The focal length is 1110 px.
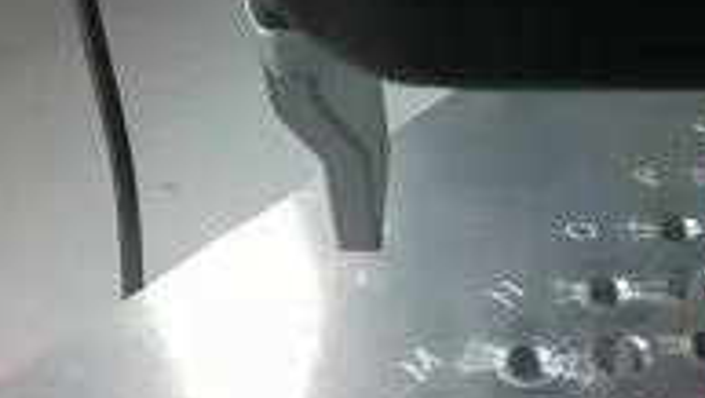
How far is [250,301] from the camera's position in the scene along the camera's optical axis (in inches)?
7.43

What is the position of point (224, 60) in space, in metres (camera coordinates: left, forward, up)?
(0.177, 1.583, 0.194)

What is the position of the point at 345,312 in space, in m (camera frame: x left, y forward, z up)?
(0.001, 0.183, -0.019)

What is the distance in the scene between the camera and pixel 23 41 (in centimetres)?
170.7

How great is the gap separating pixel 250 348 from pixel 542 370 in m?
0.047

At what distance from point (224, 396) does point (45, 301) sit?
3.643 ft

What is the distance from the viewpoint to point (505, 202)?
7.84 inches

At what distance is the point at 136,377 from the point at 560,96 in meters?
0.100

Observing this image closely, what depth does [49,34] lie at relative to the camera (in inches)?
67.61

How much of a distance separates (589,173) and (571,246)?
2.1 centimetres

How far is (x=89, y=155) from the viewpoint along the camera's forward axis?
1.446 m

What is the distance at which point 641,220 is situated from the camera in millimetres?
190

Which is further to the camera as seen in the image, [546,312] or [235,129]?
[235,129]

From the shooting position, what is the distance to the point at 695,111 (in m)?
0.213

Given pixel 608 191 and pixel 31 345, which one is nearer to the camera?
pixel 608 191

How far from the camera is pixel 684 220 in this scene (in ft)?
0.618

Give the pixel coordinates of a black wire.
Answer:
(96, 27)
